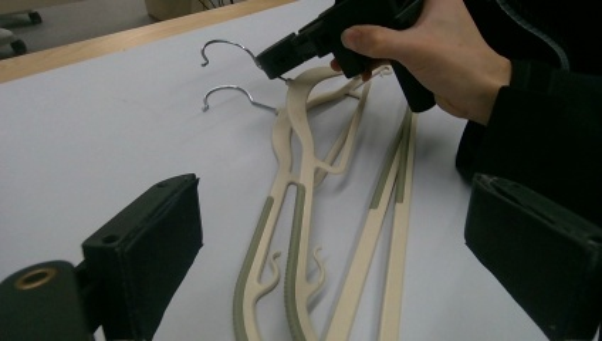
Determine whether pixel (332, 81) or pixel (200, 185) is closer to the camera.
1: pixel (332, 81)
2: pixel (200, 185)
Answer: 2
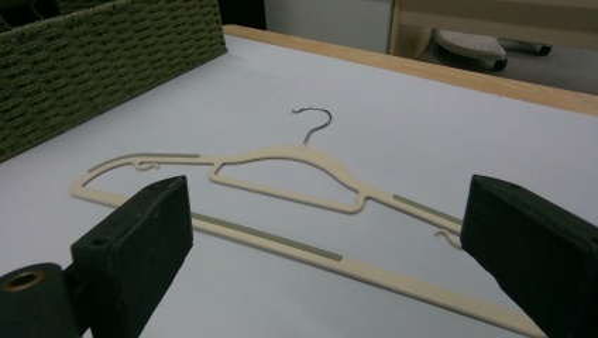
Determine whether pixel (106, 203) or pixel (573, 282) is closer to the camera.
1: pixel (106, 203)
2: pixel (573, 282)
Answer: 2
